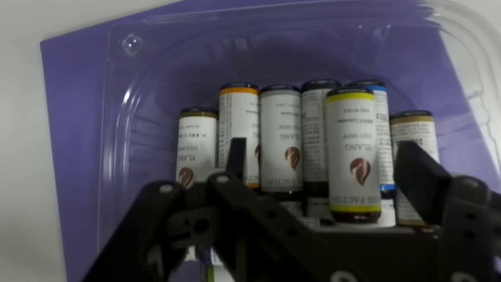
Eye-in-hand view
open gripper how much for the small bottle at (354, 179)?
Maybe 2.2 cm.

